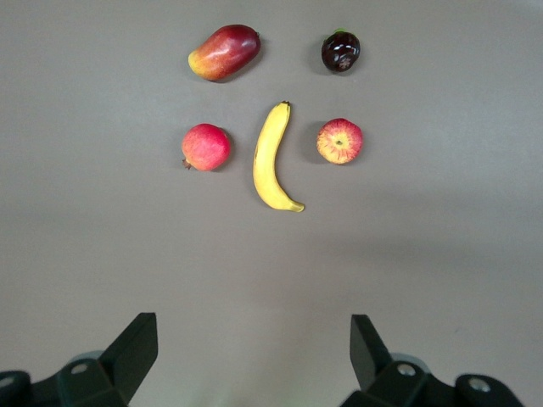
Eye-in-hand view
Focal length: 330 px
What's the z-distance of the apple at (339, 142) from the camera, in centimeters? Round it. 52cm
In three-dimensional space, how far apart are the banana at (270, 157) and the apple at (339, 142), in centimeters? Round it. 12cm
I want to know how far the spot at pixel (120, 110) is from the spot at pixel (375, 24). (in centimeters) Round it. 47cm
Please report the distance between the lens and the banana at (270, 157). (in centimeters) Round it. 56cm
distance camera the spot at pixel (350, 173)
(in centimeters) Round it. 59cm
